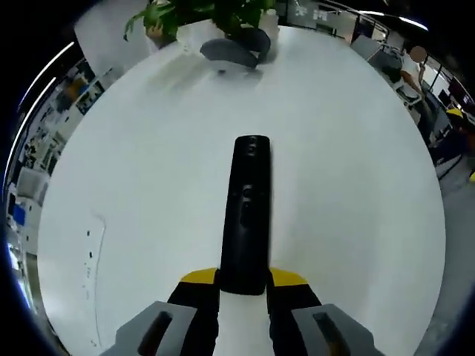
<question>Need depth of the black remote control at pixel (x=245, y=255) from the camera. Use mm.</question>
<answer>~111 mm</answer>
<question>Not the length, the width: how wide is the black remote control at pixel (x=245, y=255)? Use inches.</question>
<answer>~1.4 in</answer>
